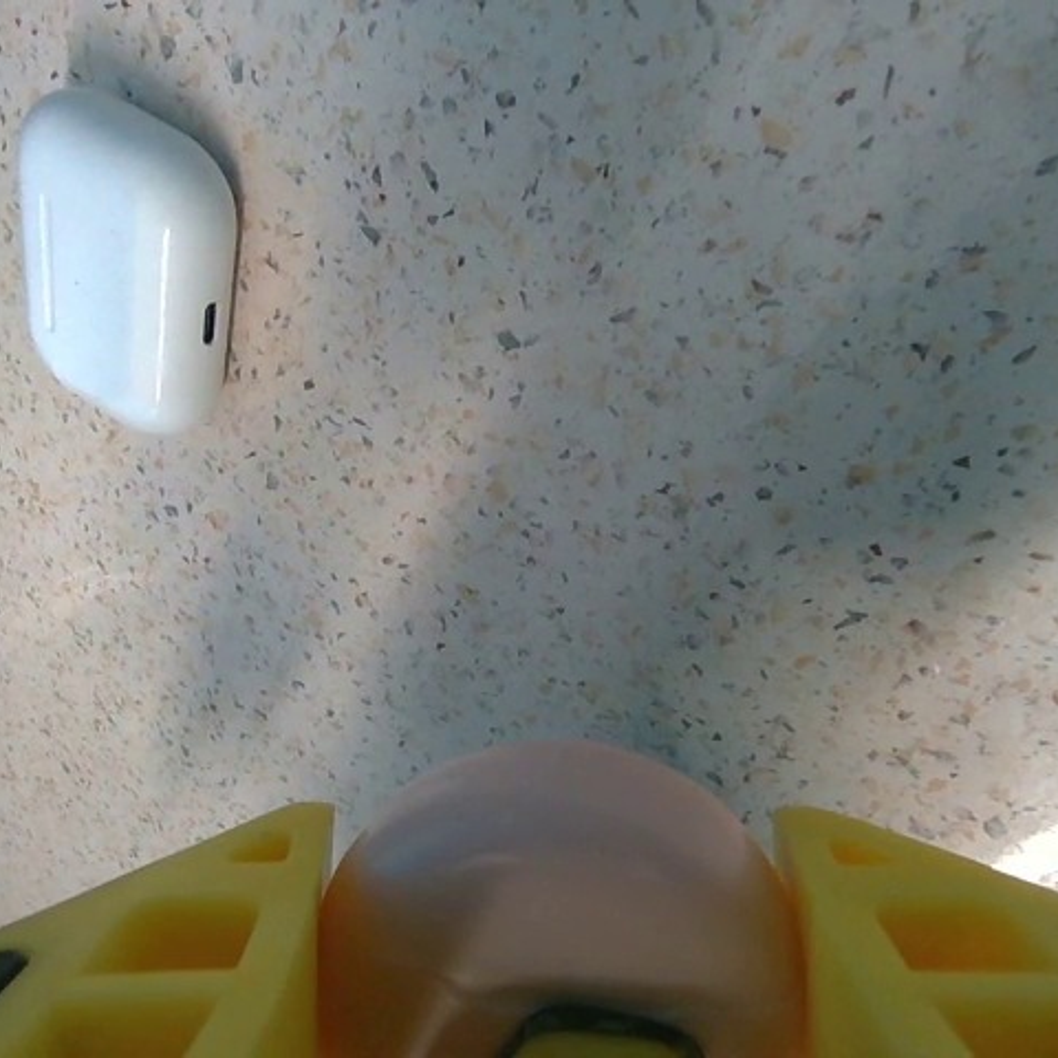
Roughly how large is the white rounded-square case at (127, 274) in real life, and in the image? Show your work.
True size ≈ 5.8 cm
Edge pixels: (127, 102), (127, 424)
Size in the image = 424 - 102 = 322 px
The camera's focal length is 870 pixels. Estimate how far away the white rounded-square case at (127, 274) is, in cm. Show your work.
Distance from the camera = focal length * true size / size in the image = 870 * 5.8 / 322 = 15.7 cm
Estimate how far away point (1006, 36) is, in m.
0.092
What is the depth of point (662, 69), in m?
0.111
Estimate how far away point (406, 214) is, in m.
0.140
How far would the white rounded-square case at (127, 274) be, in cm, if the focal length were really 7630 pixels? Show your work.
Distance from the camera = focal length * true size / size in the image = 7630 * 5.8 / 322 = 137.4 cm
